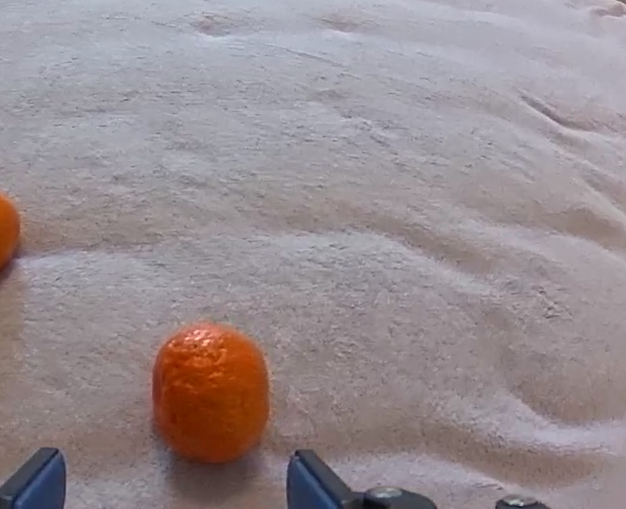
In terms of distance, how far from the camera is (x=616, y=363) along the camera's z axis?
0.884 feet

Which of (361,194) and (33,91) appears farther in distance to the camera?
(33,91)

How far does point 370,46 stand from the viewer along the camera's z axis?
1.533 feet

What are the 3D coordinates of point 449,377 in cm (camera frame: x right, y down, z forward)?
(5.8, 4.9, 24.7)

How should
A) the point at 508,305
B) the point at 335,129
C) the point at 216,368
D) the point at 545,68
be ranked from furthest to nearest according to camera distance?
1. the point at 545,68
2. the point at 335,129
3. the point at 508,305
4. the point at 216,368

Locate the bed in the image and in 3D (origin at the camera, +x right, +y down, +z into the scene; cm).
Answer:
(268, 52), at (-2.7, -14.8, 43.5)

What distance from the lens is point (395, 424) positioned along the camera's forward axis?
0.23m

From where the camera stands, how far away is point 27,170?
305 millimetres

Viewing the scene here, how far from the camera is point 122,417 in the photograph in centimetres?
21.1

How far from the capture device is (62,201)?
0.949 ft

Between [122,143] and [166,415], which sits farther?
[122,143]

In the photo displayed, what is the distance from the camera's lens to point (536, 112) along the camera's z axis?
43.7 centimetres

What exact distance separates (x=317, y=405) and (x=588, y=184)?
0.26m

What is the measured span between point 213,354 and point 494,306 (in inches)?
5.79

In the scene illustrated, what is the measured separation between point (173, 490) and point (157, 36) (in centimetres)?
35.7

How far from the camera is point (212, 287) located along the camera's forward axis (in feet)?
0.86

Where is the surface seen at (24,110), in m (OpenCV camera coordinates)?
(-0.177, -0.095, 0.349)

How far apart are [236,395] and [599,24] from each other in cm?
71.7
